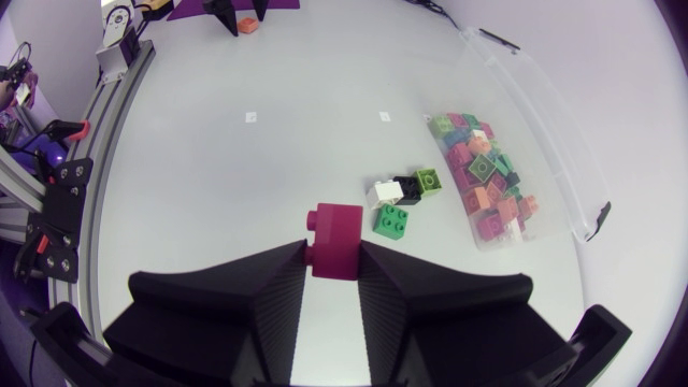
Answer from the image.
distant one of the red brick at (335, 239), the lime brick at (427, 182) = lime brick
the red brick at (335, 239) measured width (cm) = 2.0
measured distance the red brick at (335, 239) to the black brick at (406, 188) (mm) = 209
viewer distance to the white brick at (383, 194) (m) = 0.267
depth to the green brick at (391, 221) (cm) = 26.3
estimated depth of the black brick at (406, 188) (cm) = 29.1
